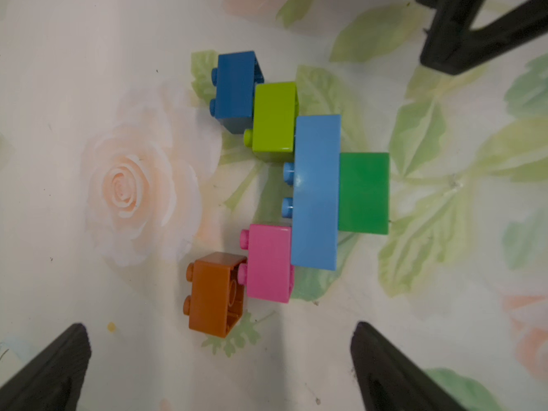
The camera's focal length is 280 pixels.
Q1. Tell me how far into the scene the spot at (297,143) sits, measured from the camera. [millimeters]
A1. 132 mm

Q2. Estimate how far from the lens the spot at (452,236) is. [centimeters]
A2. 15.3 cm

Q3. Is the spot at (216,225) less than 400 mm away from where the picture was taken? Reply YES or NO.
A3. YES

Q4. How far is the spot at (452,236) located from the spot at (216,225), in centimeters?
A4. 12.1 cm

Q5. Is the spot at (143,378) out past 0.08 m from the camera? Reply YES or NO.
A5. YES

